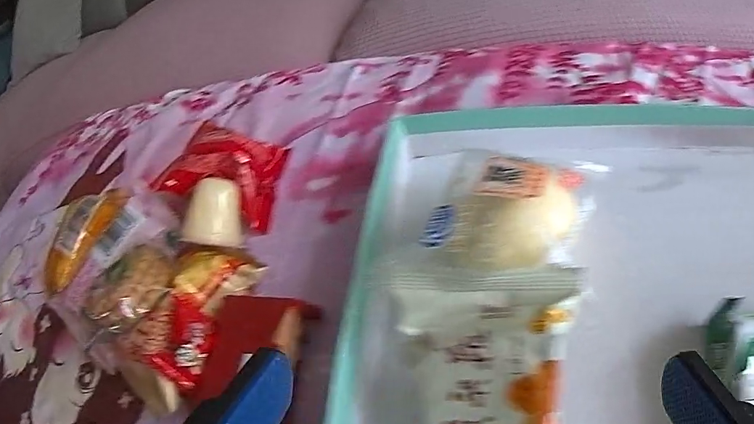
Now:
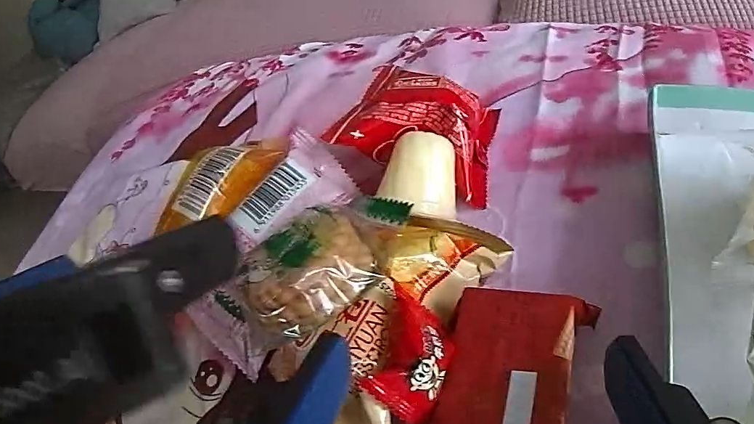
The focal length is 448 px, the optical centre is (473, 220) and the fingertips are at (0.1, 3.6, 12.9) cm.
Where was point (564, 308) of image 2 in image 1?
[283, 308]
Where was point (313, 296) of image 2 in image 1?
[124, 304]
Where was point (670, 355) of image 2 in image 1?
[338, 342]
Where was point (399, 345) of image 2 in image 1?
[174, 335]
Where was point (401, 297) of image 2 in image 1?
[178, 303]
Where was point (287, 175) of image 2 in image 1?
[126, 217]
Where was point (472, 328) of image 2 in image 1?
[225, 324]
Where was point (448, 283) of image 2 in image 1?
[221, 292]
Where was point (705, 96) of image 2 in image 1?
[446, 120]
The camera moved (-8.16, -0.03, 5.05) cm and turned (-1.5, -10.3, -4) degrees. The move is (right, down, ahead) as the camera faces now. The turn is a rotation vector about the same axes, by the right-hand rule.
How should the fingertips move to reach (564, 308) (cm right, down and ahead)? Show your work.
Same point in image 1: (283, 308)
Lens distortion: too large to triangulate
Estimated depth ≈ 14.4 cm
Right of the camera = (x - centre x) × depth / focal length = (564 - 473) × 14.4 / 448 = 2.9 cm
Down from the camera = (y - centre y) × depth / focal length = (308 - 220) × 14.4 / 448 = 2.8 cm
From the fingertips = (right, down, depth) - fingertips = (2.9, 2.8, 14.4) - (0.1, 3.6, 12.9) = (2.8, -0.8, 1.5) cm
Between the fingers? no
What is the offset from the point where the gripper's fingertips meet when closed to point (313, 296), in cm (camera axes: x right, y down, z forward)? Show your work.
Same point in image 1: (124, 304)
Lens distortion: too large to triangulate
Estimated depth ≈ 13.4 cm
Right of the camera ≈ -5.1 cm
Down from the camera ≈ 2.4 cm
From the fingertips = (right, down, depth) - fingertips = (-5.1, 2.4, 13.4) - (0.1, 3.6, 12.9) = (-5.2, -1.2, 0.5) cm
Between the fingers? no
